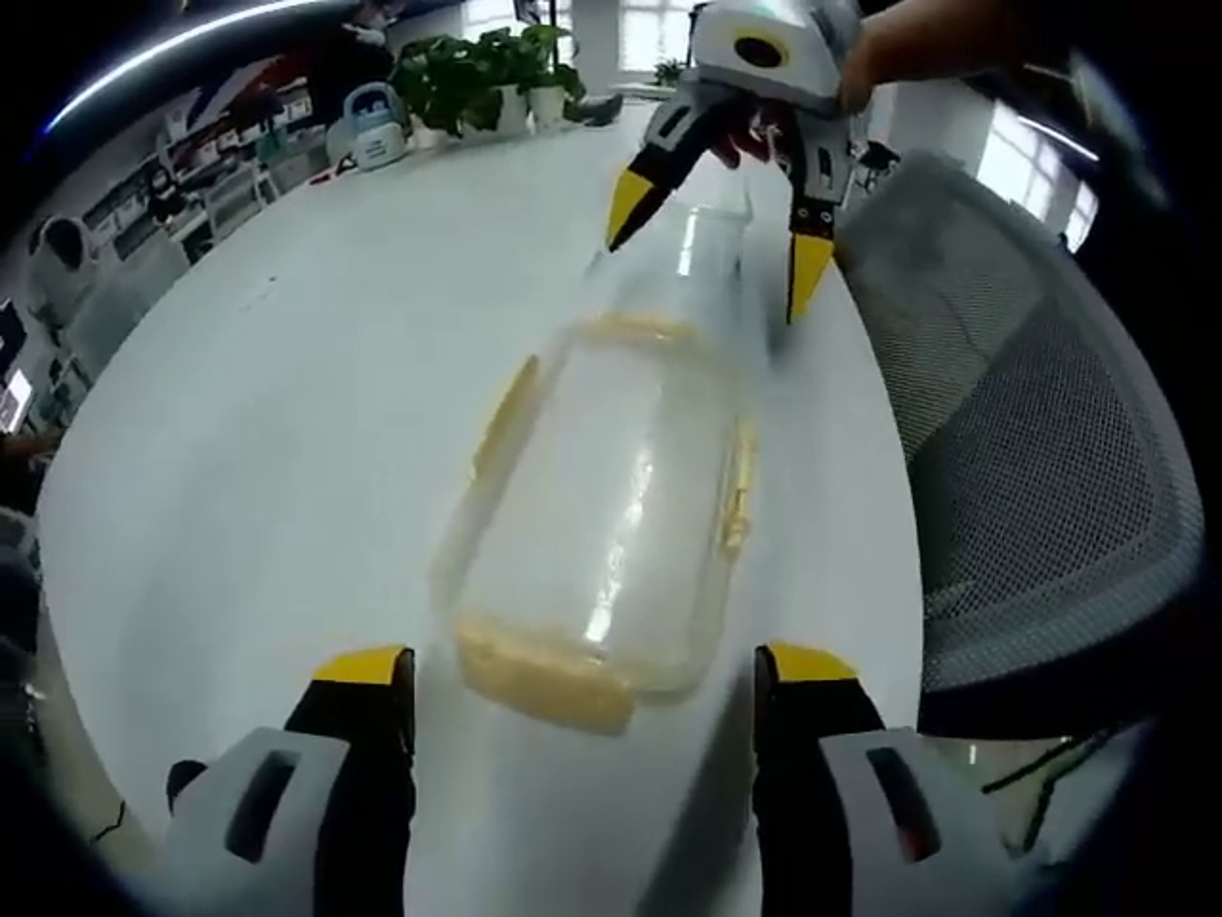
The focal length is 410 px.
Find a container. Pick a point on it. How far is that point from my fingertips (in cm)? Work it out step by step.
Where the fingertips would meet: at (594, 618), depth ≈ 12.4 cm
Container: at (600, 526), depth ≈ 16.5 cm
Ahead = object depth − fingertip depth = 16.5 − 12.4 = 4.1 cm
Right of the fingertips ≈ 0.2 cm
Down from the fingertips ≈ -2.4 cm
Total distance = √(ahead² + right² + down²) = √(4.1² + 0.2² + (-2.4)²) = 4.8 cm
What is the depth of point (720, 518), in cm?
16.6
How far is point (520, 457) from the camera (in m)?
0.18
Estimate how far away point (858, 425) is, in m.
0.20
